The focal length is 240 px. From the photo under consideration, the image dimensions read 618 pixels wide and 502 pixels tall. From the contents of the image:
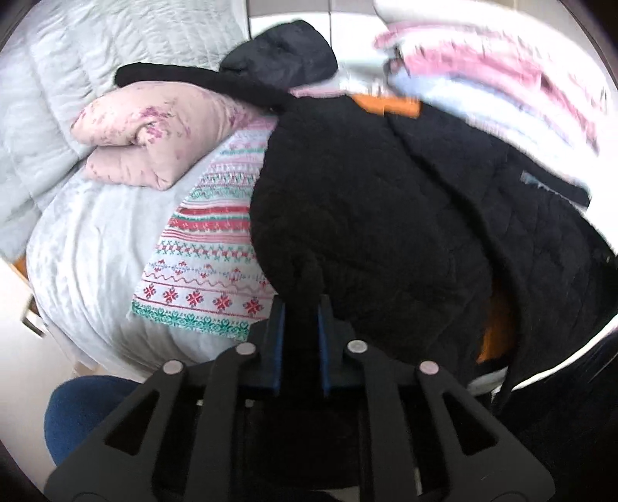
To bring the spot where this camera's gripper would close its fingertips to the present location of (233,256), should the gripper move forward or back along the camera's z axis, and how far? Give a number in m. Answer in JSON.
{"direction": "forward", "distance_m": 0.102}

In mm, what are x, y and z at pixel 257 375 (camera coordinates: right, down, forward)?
(-13, 40, 65)

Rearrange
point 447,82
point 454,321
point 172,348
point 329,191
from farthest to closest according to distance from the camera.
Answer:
point 447,82, point 329,191, point 172,348, point 454,321

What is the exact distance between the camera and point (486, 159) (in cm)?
31.5

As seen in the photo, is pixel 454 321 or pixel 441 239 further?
pixel 441 239

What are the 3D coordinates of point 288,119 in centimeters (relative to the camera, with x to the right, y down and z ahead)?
(-2.0, -21.0, 35.9)

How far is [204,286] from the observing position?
20.9 cm

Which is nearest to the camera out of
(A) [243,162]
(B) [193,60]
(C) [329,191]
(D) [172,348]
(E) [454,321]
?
(E) [454,321]

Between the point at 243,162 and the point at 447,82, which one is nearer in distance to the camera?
the point at 243,162

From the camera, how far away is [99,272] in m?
0.217

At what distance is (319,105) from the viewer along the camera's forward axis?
401 millimetres

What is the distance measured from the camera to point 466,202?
231 millimetres

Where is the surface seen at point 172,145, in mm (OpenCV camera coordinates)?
(-194, -150, 300)

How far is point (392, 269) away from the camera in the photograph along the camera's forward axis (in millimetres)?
175

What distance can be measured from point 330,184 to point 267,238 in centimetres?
10.7

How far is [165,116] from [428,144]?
16.45 inches

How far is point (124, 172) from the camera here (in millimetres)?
309

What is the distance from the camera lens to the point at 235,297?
203 millimetres

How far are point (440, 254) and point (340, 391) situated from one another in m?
0.172

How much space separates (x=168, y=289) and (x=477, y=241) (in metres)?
0.324

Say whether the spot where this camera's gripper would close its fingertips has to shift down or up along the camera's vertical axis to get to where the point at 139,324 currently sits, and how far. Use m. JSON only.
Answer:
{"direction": "down", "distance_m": 0.043}

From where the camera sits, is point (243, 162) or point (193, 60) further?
point (193, 60)

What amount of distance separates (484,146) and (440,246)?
351 mm

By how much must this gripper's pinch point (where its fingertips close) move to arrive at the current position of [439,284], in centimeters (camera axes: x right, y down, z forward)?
(11.1, -0.3, 3.4)

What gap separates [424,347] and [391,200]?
0.509 feet

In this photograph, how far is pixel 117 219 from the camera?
0.276 metres

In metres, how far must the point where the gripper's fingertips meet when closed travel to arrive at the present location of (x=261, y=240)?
0.071
